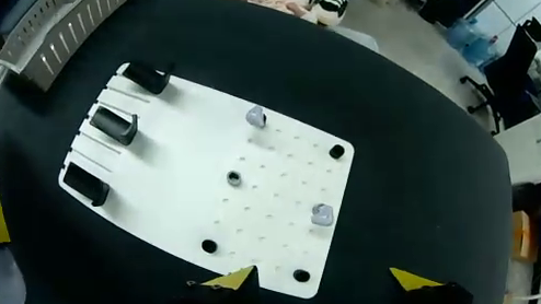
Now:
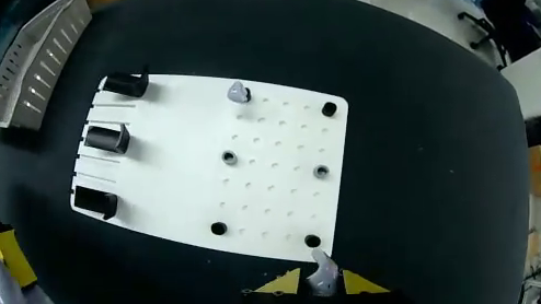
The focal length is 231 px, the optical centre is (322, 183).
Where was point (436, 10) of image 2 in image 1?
[441, 71]
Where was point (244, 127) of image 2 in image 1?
[253, 151]
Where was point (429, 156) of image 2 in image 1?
[421, 211]
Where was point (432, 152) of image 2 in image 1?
[423, 207]
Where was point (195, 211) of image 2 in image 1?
[188, 223]
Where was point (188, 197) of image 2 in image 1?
[184, 207]
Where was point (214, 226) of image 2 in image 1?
[205, 243]
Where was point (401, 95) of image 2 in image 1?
[403, 150]
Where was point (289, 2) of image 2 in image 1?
[314, 41]
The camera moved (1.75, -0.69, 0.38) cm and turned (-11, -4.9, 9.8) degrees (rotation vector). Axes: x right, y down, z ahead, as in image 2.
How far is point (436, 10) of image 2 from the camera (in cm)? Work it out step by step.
In image 1: (441, 71)
Lens distortion: too large to triangulate
Depth ≈ 139.0 cm
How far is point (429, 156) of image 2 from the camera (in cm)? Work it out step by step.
In image 1: (421, 211)
Lens distortion: too large to triangulate
Depth ≈ 24.5 cm
